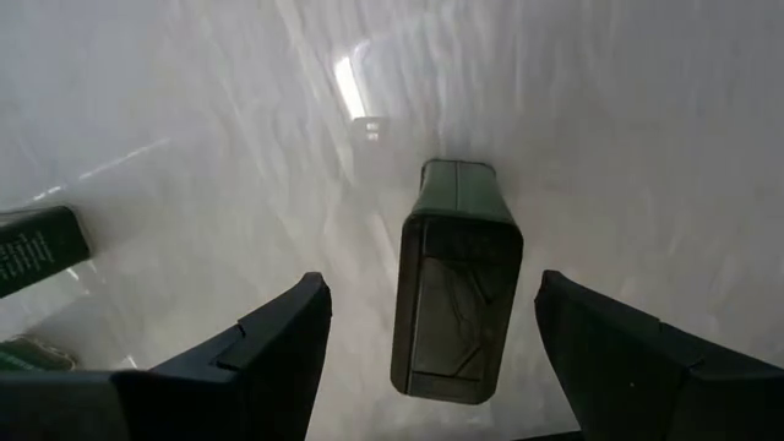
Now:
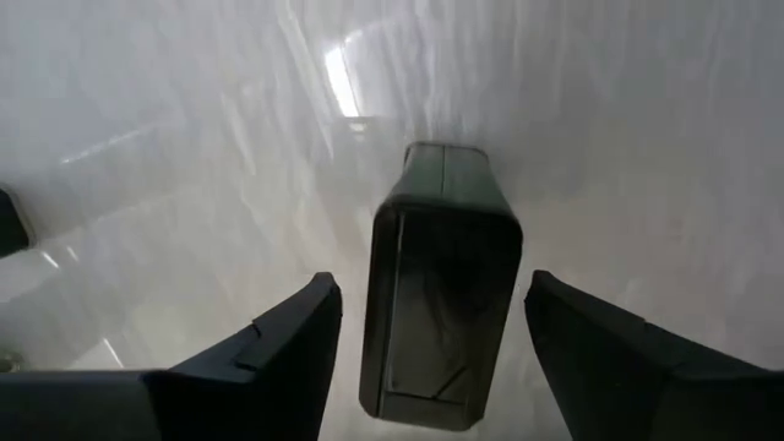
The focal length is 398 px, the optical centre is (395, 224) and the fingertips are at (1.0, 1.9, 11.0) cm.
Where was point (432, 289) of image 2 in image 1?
[451, 285]
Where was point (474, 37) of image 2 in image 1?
[479, 56]
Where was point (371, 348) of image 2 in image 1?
[401, 334]
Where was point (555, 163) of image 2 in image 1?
[556, 171]
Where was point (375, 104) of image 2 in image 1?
[386, 116]
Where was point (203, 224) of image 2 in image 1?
[237, 233]
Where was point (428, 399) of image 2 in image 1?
[448, 377]
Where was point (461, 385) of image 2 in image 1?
[476, 363]
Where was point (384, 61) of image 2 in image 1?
[392, 73]
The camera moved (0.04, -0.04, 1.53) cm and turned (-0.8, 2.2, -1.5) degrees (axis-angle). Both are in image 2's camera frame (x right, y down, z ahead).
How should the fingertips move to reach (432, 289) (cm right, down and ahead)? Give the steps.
Match in image 1: (451, 285)
Lens distortion: small
Corrected for the turn = (451, 285) rotated by (0.8, -2.2, 1.5) degrees = (434, 280)
Disparity in y = 280 - 289 = -9 px, too small to triangulate
Depth by eye: about 8.3 cm
Right of the camera = (x - centre x) * depth / focal length = (432 - 395) * 8.3 / 398 = 0.8 cm
Down from the camera = (y - centre y) * depth / focal length = (289 - 224) * 8.3 / 398 = 1.4 cm
From the fingertips = (right, down, depth) - fingertips = (0.8, 1.4, 8.3) - (1.0, 1.9, 11.0) = (-0.2, -0.5, -2.7) cm
Would closing now pinch that exact spot? maybe
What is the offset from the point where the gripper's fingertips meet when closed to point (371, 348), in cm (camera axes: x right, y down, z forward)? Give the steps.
Match in image 1: (401, 334)
Lens distortion: small
Corrected for the turn = (401, 334) rotated by (0.8, -2.2, 1.5) degrees = (383, 328)
Disparity in y = 328 - 348 = -20 px
Pixels from centre = 328 - 224 = 104 px
Depth = (focal length * move down - pixels from centre * move ahead) / disparity = (398 * (-0.04) - 104 * 1.53) / (-20) = (-15.92 - 159.12) / (-20) = -175.04 / (-20) = 8.8 cm
Right of the camera = (x - centre x) * depth / focal length = (371 - 395) * 8.8 / 398 = -0.5 cm
Down from the camera = (y - centre y) * depth / focal length = (348 - 224) * 8.8 / 398 = 2.7 cm
From the fingertips = (right, down, depth) - fingertips = (-0.5, 2.7, 8.8) - (1.0, 1.9, 11.0) = (-1.5, 0.8, -2.2) cm
Would closing now pinch that exact spot? yes
